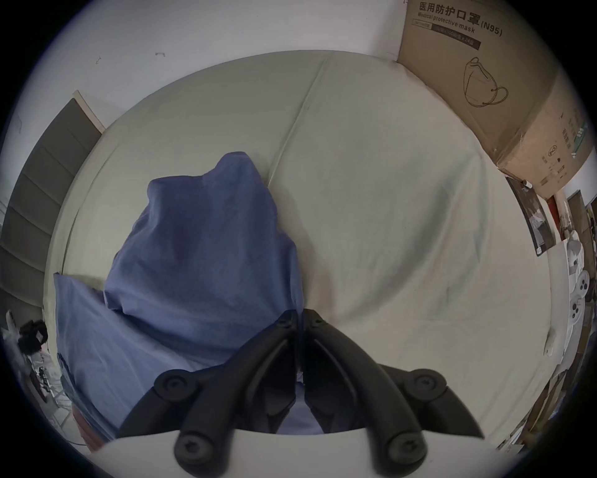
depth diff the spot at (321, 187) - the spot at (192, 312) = 1.5 inches
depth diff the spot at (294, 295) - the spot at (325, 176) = -1.5 inches
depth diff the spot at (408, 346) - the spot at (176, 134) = -4.1 inches
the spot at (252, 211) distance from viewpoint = 5.3 inches
